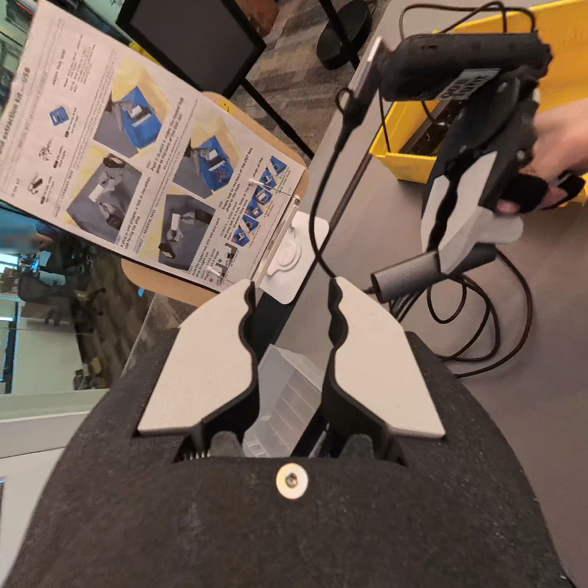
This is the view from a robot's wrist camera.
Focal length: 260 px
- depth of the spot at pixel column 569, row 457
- approximately 306 mm
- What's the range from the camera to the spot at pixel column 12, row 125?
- approximately 389 mm
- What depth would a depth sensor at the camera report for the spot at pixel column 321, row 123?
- approximately 1759 mm
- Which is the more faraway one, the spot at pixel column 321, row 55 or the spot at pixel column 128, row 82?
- the spot at pixel column 321, row 55
